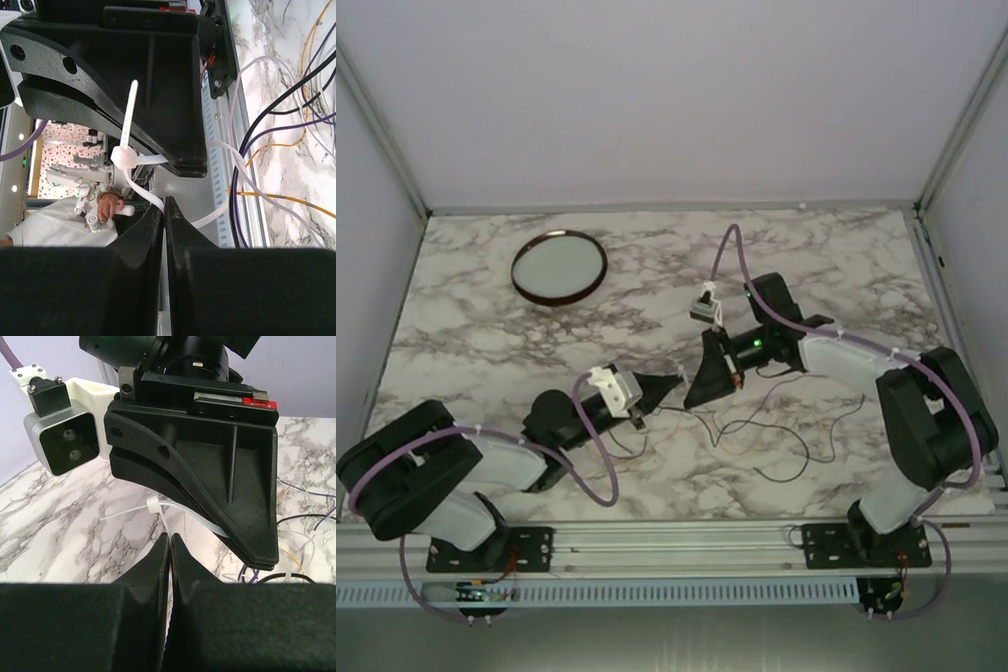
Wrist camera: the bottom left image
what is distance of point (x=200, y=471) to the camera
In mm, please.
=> Somewhere near 153 mm.
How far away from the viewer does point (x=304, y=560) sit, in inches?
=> 12.2 in, roughly.
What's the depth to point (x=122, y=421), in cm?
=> I'd estimate 15.7 cm.
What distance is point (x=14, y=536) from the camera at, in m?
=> It's 0.446 m away.
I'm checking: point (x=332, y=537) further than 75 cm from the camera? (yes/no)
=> No
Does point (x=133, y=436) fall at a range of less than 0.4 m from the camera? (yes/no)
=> Yes
